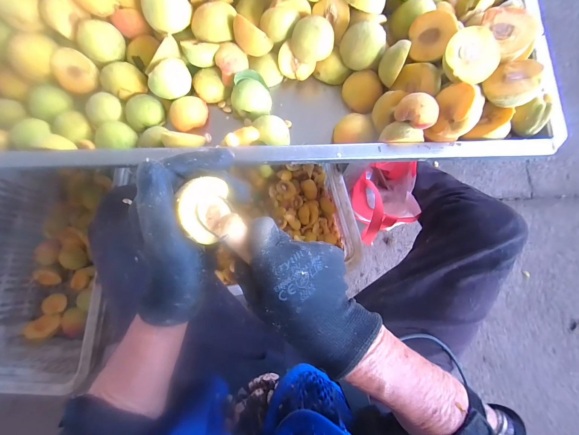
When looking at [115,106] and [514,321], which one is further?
[514,321]

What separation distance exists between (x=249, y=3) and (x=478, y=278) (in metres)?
0.518

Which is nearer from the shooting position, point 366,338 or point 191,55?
point 366,338

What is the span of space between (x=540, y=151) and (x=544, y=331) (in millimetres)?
656

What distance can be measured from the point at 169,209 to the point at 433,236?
0.420 m

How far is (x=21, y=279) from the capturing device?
683 mm

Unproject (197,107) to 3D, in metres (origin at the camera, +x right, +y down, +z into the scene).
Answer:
(-0.136, -0.162, 0.403)

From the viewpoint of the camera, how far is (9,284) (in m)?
0.656

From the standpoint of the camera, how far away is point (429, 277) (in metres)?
0.404

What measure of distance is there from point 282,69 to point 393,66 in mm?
158

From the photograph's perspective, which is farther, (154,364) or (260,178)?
(260,178)

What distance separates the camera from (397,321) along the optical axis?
0.400 metres

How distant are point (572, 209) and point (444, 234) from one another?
0.716m

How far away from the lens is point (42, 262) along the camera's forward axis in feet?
2.378

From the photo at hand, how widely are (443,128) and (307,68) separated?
21.1 centimetres

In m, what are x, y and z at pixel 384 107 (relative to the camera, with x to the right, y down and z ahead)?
(0.131, -0.151, 0.376)

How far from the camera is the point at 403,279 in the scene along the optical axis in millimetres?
420

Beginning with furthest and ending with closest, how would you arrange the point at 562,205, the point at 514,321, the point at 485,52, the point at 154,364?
the point at 562,205, the point at 514,321, the point at 485,52, the point at 154,364

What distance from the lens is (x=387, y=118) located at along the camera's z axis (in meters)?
0.381

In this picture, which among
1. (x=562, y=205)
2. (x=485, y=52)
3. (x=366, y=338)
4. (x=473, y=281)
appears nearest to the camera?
(x=366, y=338)

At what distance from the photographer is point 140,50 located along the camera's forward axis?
0.428 metres

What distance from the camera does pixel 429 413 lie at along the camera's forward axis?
0.718ft

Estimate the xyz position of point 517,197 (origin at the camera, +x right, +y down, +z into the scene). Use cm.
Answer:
(70.6, -6.2, 84.7)
